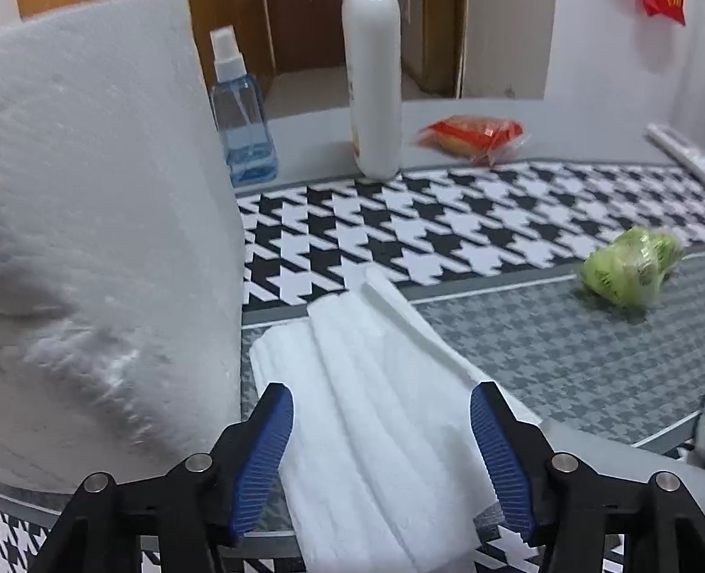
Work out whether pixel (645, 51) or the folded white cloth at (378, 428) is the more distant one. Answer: pixel (645, 51)
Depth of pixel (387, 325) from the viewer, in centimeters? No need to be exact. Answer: approximately 17cm
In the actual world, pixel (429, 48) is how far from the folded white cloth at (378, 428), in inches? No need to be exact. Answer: approximately 109in
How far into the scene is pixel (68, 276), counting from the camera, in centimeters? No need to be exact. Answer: approximately 6cm
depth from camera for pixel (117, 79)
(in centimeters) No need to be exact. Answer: approximately 8cm
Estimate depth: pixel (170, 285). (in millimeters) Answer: approximately 107mm
